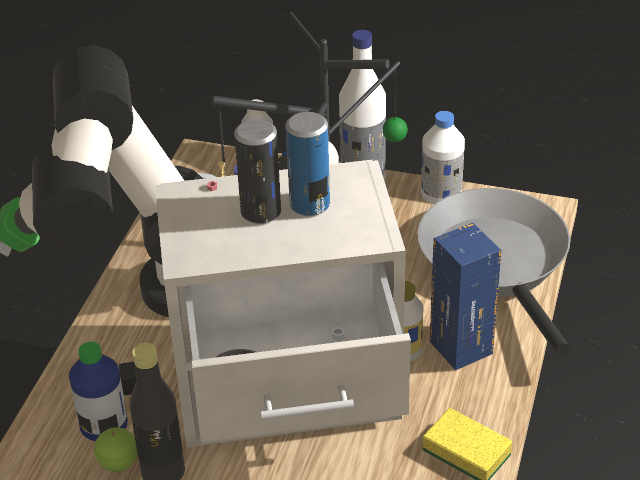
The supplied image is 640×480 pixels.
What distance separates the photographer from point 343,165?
184.9 cm

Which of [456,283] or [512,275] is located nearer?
[456,283]

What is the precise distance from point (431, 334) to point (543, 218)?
12.67 inches

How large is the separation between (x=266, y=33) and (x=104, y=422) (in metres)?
2.297

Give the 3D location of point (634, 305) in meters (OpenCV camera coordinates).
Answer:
(0.714, 0.149, 3.084)

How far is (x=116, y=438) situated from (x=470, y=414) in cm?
49.5

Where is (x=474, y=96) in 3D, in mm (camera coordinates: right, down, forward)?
(424, -394, 3728)

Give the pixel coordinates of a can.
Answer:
[258,171]

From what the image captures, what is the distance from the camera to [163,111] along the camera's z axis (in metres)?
3.711

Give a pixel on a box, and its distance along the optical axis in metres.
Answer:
(464,295), 1.893 metres

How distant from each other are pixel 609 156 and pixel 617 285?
0.495m

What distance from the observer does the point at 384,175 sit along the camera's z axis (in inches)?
90.19

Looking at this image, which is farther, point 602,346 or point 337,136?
point 337,136

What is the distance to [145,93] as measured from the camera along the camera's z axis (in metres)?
3.779

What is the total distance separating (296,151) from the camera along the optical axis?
5.575 ft

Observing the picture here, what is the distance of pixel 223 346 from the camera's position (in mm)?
1799

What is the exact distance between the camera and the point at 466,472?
6.017 ft

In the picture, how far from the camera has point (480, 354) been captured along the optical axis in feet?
6.539

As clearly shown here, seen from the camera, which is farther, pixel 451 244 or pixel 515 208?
pixel 515 208
